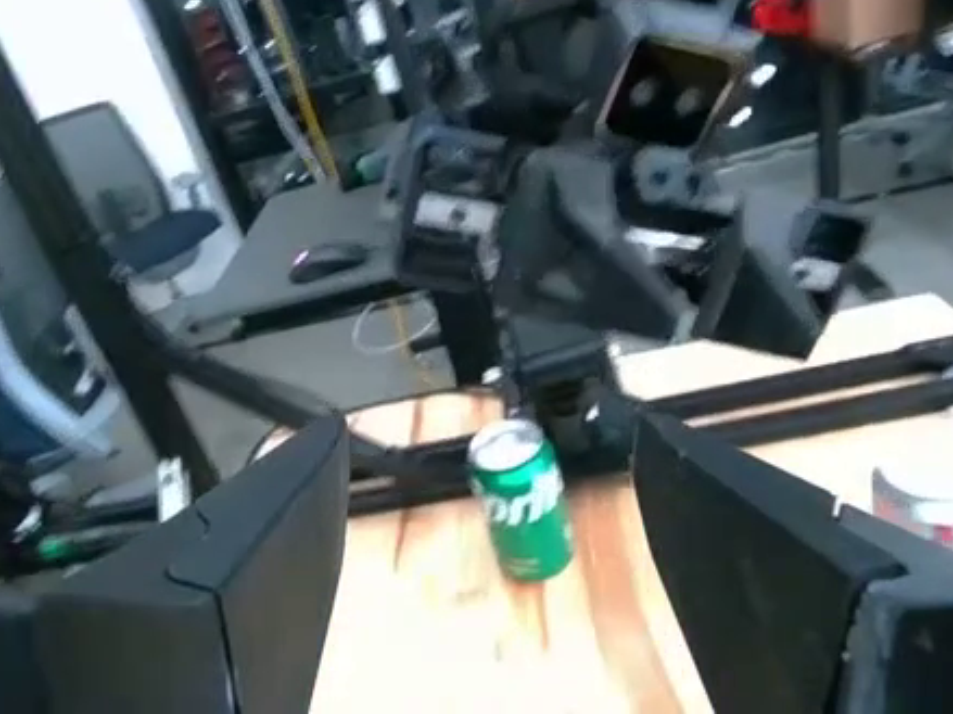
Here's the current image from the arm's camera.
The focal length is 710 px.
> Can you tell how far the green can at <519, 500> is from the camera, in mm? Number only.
519
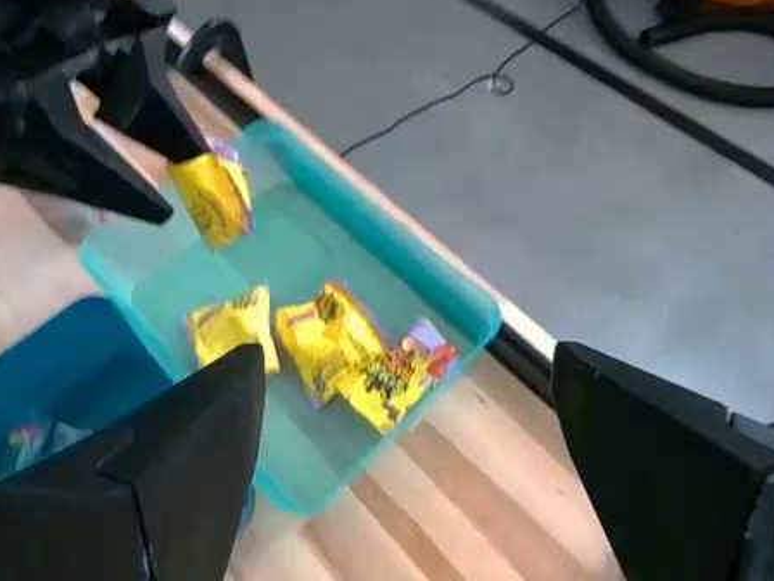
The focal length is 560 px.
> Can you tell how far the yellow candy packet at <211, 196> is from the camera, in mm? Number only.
294
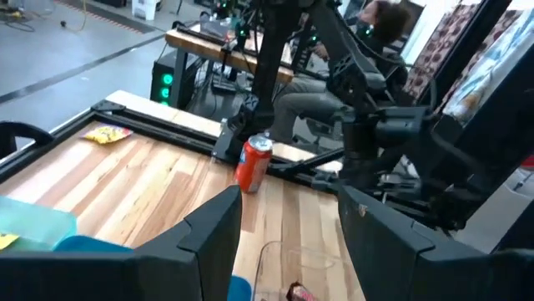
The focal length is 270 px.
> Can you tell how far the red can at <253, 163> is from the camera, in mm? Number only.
579
